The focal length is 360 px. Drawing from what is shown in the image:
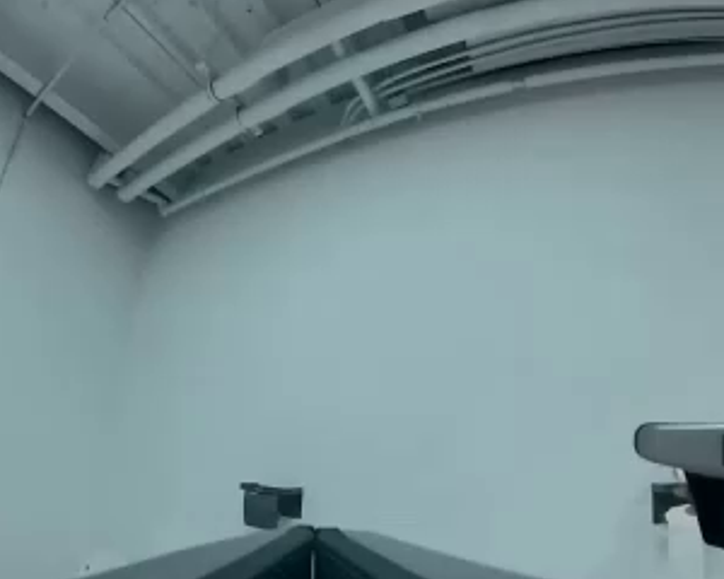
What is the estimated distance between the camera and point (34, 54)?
124.4cm

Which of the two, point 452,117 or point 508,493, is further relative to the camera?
point 452,117

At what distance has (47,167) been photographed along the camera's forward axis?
1.448 metres

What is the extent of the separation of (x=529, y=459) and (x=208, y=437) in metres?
1.102

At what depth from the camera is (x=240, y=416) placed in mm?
1220

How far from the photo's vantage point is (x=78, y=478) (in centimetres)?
123.0

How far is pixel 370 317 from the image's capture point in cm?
121.1

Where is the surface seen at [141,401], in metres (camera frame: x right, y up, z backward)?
(-1.037, -0.510, -1.462)

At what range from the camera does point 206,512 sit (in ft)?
3.549

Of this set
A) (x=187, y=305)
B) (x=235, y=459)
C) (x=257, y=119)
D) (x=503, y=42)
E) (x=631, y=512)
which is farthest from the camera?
(x=187, y=305)

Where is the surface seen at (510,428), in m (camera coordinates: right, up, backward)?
(0.400, -0.352, -0.896)

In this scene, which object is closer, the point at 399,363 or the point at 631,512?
the point at 631,512

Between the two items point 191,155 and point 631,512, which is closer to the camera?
point 631,512

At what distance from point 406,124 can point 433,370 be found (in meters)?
1.098

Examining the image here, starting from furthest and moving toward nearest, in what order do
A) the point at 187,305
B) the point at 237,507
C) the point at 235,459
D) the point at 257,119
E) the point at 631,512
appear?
the point at 187,305, the point at 257,119, the point at 235,459, the point at 237,507, the point at 631,512

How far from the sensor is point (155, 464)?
126.7 centimetres

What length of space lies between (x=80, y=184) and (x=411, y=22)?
182.2cm

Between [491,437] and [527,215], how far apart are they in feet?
2.311

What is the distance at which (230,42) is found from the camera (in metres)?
1.503

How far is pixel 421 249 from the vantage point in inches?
49.50

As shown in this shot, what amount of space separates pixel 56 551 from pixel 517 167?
96.81 inches

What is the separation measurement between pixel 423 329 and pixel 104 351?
1.572m

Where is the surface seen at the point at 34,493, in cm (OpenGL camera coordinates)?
(-139.0, -83.6, -102.2)
